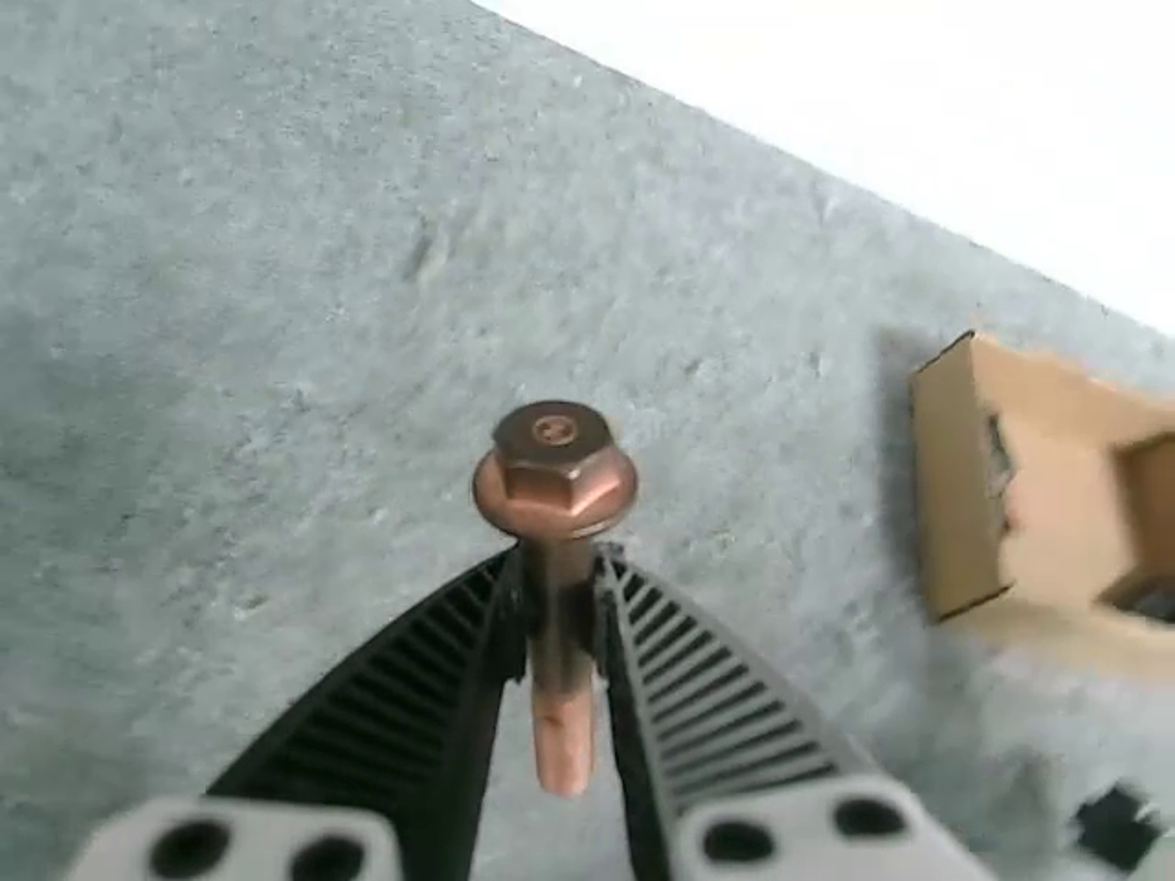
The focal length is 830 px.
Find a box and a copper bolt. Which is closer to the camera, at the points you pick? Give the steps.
Box: at (1047, 463), depth ≈ 44.7 cm
Copper bolt: at (557, 481), depth ≈ 10.8 cm
Compare the depths: 10.8 < 44.7
Answer: copper bolt
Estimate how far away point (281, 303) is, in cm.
35.8
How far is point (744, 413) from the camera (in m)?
0.40
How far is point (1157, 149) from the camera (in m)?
0.48
